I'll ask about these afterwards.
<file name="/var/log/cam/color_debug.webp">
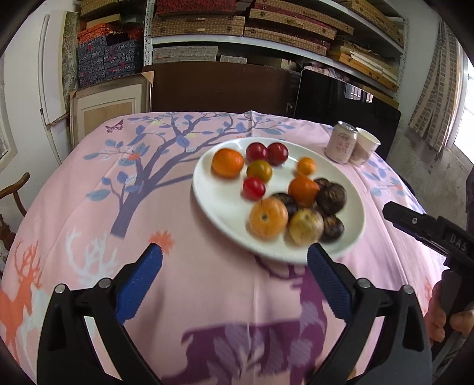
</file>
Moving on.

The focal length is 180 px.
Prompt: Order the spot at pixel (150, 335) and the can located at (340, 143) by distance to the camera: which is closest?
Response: spot at pixel (150, 335)

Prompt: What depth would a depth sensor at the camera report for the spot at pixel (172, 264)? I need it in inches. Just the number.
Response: 6.9

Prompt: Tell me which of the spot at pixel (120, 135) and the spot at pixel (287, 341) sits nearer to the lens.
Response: spot at pixel (287, 341)

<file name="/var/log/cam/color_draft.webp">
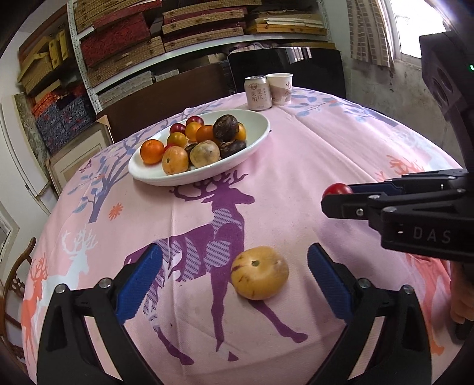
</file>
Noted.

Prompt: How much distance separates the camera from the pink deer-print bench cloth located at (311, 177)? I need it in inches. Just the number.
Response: 8.4

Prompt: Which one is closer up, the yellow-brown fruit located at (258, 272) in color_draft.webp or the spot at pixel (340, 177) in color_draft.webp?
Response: yellow-brown fruit located at (258, 272) in color_draft.webp

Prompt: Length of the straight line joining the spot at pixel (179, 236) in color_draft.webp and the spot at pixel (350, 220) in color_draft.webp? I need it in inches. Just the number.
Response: 7.1

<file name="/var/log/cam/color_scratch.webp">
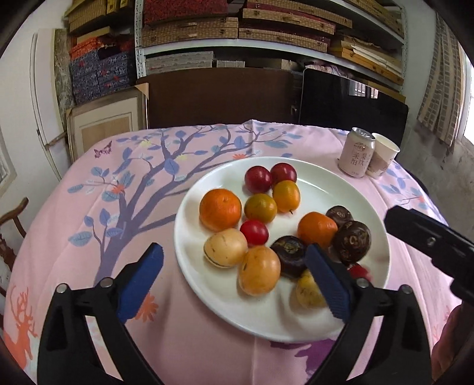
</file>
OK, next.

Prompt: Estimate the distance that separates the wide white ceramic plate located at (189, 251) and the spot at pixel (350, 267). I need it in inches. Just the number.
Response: 6.3

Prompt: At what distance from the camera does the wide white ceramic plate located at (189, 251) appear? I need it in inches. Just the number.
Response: 6.4

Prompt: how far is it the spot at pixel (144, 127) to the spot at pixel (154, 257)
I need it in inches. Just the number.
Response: 39.6

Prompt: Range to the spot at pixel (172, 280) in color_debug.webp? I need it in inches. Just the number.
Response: 6.4

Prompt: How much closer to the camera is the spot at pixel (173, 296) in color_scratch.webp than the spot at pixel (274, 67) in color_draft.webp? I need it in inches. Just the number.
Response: 32.1

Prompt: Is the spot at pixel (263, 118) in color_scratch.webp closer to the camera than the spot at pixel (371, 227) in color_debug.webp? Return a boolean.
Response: false

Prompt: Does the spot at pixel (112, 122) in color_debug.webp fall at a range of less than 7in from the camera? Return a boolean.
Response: false

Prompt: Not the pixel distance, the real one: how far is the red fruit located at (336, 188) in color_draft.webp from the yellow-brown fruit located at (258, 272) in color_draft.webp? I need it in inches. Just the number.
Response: 3.5

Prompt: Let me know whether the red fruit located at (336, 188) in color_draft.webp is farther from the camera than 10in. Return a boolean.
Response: false

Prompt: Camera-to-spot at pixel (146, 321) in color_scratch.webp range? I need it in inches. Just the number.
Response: 5.0

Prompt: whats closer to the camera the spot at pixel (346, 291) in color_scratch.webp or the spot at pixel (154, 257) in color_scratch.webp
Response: spot at pixel (346, 291) in color_scratch.webp

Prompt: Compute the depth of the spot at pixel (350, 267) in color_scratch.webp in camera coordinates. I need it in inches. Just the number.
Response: 5.7

